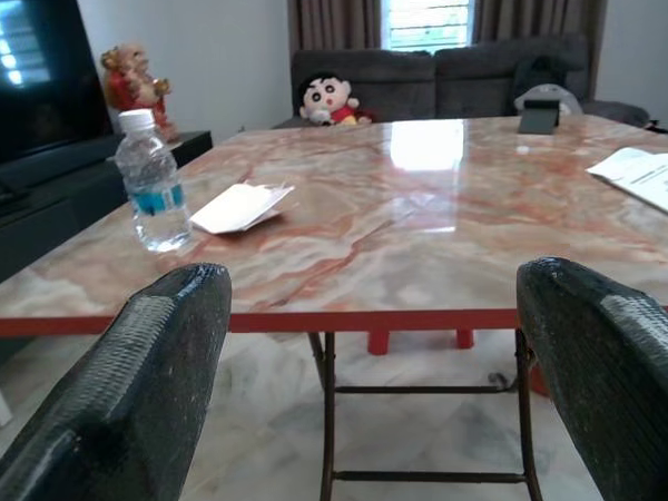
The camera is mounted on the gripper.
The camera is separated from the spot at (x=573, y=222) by 0.448 meters.
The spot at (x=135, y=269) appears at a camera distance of 0.430 meters.
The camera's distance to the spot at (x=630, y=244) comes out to 0.391 meters.
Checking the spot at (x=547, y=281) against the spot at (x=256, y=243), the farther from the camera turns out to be the spot at (x=256, y=243).
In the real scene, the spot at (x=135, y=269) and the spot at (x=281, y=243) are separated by 0.139 meters, point to point.
